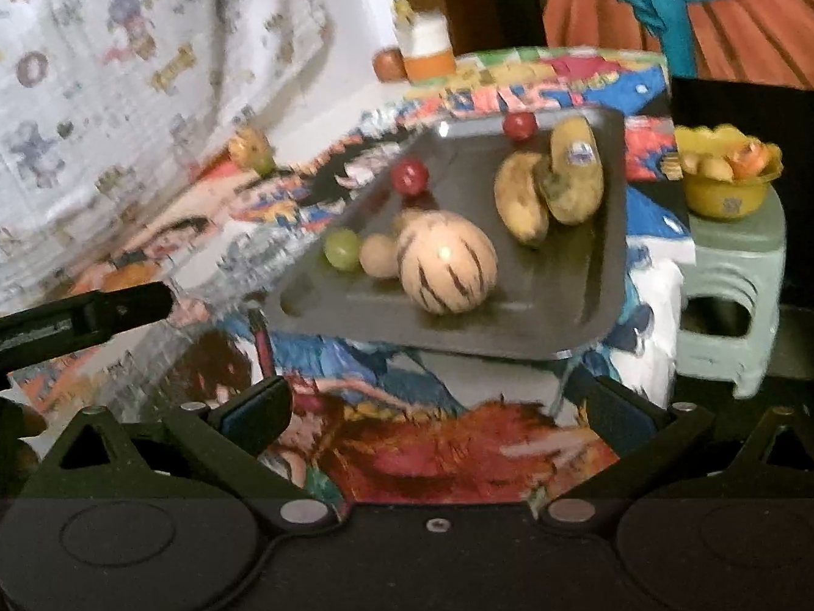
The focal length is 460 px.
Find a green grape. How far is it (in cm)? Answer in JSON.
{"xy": [342, 249], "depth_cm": 28.1}
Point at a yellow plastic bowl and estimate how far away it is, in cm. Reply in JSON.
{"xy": [727, 200], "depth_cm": 57.8}
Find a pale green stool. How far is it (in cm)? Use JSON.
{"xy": [733, 289], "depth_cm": 63.6}
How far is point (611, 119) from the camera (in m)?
0.352
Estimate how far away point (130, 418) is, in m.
0.196
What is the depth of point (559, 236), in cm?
25.9
